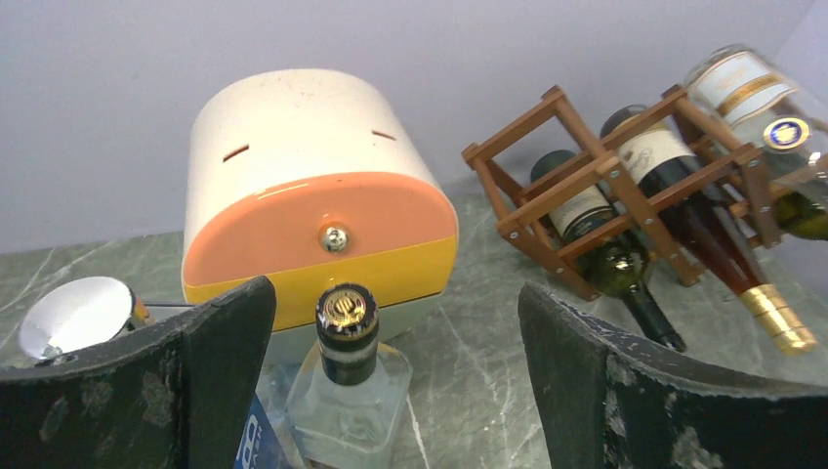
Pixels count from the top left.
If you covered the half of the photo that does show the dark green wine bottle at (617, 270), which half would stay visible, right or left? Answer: Left.
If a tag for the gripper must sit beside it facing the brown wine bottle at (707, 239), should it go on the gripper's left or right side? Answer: Right.
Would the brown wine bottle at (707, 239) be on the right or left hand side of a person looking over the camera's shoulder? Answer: Right.
